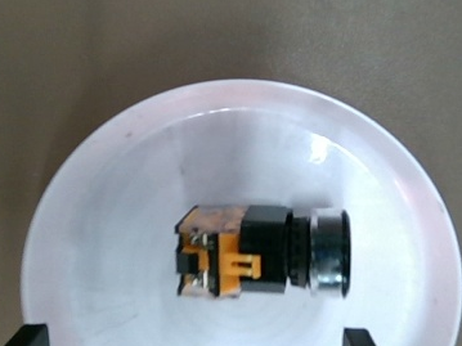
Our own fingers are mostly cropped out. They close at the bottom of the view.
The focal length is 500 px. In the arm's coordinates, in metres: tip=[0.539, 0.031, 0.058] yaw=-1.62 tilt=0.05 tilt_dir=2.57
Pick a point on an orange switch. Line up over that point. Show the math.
Orange switch: at (256, 252)
Going straight down, the gripper lands at: (206, 301)
Offset right in the picture ≈ 0.019 m
Offset up in the picture ≈ 0.020 m
Picture right, in the arm's axes = (cos(yaw), sin(yaw)) = (cos(-1.62), sin(-1.62)) = (-0.049, -0.999)
Picture up, in the arm's axes = (-sin(yaw), cos(yaw)) = (0.999, -0.049)
Move = offset right * picture right + offset up * picture up = 0.019 * (-0.049, -0.999) + 0.020 * (0.999, -0.049) = (0.019, -0.020) m
Goal = tip + move = (0.539, 0.031) + (0.019, -0.020) = (0.558, 0.011) m
Distance to move = sqrt(0.019^2 + (-0.020)^2) = 0.028 m
Lined up to begin with (within 0.02 m)? 0.028 >= 0.02, so no
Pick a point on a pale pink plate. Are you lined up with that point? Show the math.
Pale pink plate: at (140, 171)
Going straight down, the gripper lands at: (206, 301)
Offset right in the picture ≈ -0.030 m
Offset up in the picture ≈ 0.046 m
Picture right, in the arm's axes = (cos(yaw), sin(yaw)) = (cos(-1.62), sin(-1.62)) = (-0.049, -0.999)
Picture up, in the arm's axes = (-sin(yaw), cos(yaw)) = (0.999, -0.049)
Move = offset right * picture right + offset up * picture up = -0.030 * (-0.049, -0.999) + 0.046 * (0.999, -0.049) = (0.047, 0.028) m
Goal = tip + move = (0.539, 0.031) + (0.047, 0.028) = (0.586, 0.059) m
Distance to move = sqrt(0.047^2 + 0.028^2) = 0.055 m
Lined up (within 0.02 m)? 0.055 >= 0.02, so no
